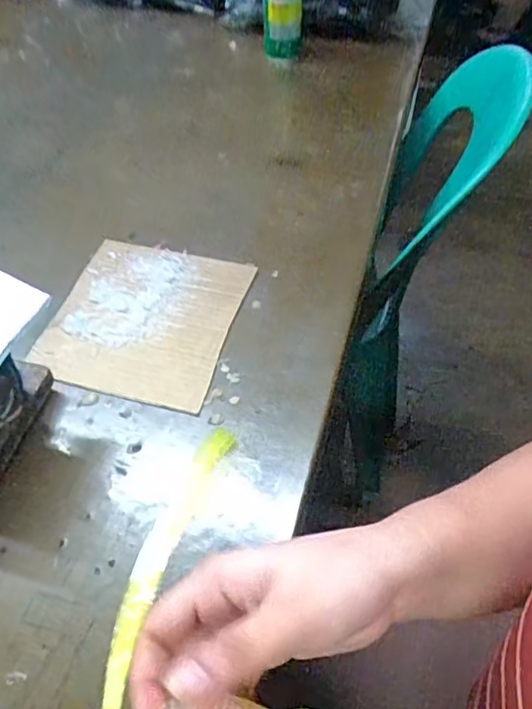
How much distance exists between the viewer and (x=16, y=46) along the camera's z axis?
0.976m

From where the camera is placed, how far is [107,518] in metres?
0.405

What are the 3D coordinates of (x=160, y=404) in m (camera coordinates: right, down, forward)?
(-0.084, 0.041, 0.462)

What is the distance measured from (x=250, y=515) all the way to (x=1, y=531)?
17.5 centimetres

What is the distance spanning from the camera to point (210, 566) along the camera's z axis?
24.6 centimetres

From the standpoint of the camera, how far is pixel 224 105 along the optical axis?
915mm

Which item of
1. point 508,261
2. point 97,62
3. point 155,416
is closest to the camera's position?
point 155,416

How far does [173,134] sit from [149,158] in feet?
0.209

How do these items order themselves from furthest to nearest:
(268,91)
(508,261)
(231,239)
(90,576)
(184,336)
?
1. (508,261)
2. (231,239)
3. (268,91)
4. (184,336)
5. (90,576)

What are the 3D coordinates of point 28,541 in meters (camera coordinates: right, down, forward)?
(-0.165, 0.130, 0.398)

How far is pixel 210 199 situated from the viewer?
3.538 feet

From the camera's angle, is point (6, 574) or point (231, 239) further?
point (231, 239)

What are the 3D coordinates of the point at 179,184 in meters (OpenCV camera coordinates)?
(-0.152, -0.298, 1.051)

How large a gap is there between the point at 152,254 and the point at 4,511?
0.891 ft

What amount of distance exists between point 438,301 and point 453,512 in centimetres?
113.7

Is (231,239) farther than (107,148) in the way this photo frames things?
Yes

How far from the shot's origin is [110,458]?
435 millimetres

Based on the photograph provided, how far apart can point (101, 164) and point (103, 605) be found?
34.34 inches

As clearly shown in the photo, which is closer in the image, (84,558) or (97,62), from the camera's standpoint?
(84,558)

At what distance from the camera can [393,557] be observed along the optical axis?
0.248 metres

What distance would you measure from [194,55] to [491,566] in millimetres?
857

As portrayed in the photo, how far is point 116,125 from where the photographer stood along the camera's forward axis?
1024 mm

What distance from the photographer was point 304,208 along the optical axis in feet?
3.350
